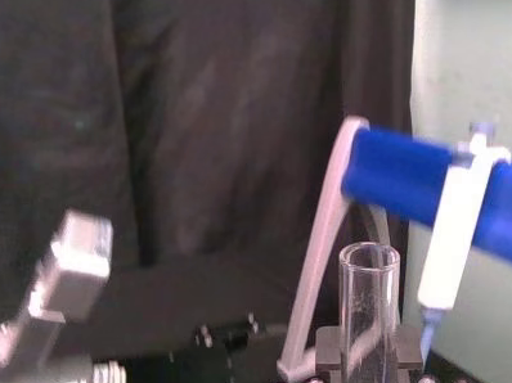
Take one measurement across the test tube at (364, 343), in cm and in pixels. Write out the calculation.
Real span ≈ 1.5 cm
Edge pixels: (340, 343), (394, 343)
Apparent span = 394 - 340 = 54 px
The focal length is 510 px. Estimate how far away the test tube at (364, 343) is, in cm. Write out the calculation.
Depth = focal length * real span / apparent span = 510 * 1.5 / 54 = 14.2 cm
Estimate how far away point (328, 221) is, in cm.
51.3
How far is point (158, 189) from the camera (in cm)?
76.2
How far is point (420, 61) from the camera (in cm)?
91.9
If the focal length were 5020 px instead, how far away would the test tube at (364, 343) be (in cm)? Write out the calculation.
Depth = focal length * real span / apparent span = 5020 * 1.5 / 54 = 139.4 cm
